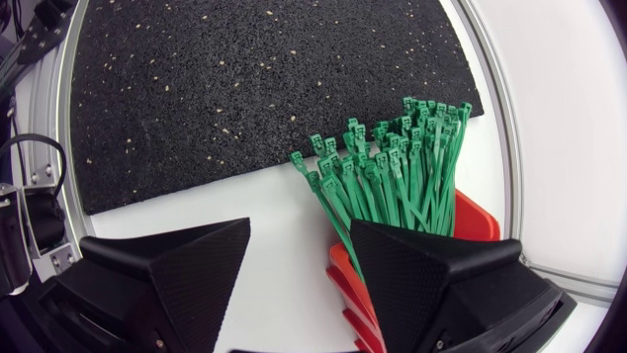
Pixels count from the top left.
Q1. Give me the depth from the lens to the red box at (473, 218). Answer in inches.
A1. about 6.9 in

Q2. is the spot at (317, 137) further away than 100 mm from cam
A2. yes

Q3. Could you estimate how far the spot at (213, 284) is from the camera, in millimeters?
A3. about 76 mm

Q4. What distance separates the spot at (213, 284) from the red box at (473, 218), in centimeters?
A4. about 21.7 cm

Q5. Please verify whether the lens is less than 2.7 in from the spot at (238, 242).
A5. no

